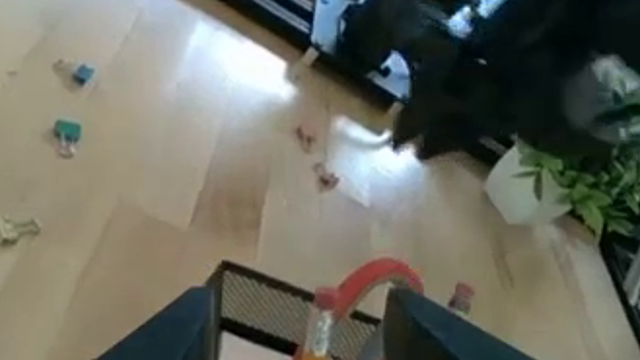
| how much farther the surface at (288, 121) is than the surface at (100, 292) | 8.9 inches |
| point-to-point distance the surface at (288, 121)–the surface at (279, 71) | 2.9 inches |
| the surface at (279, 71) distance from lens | 23.3 inches |
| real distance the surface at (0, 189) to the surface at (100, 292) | 3.1 inches |
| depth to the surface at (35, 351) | 10.8 inches |
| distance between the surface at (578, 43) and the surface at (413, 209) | 8.8 inches |
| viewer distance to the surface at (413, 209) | 22.3 inches |
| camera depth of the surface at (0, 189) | 12.6 inches |
